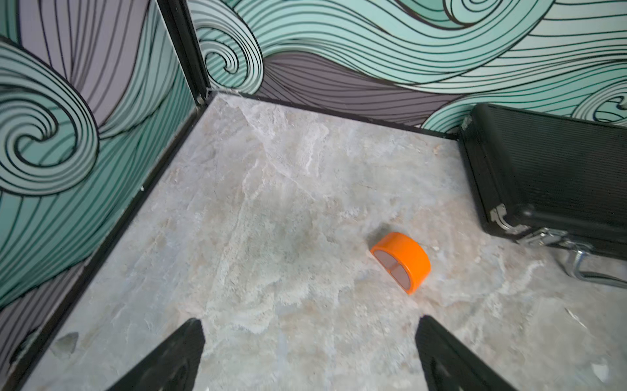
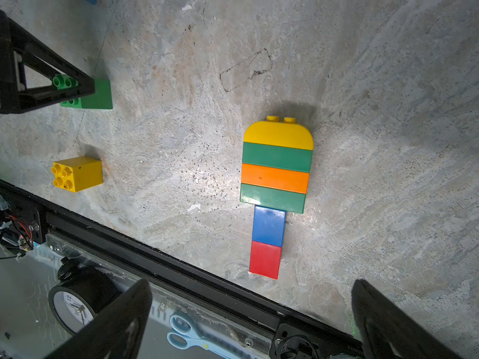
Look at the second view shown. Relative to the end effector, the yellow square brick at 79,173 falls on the left.
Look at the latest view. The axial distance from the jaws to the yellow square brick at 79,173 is 17 centimeters.
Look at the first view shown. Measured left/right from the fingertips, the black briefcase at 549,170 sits 32 centimeters right.
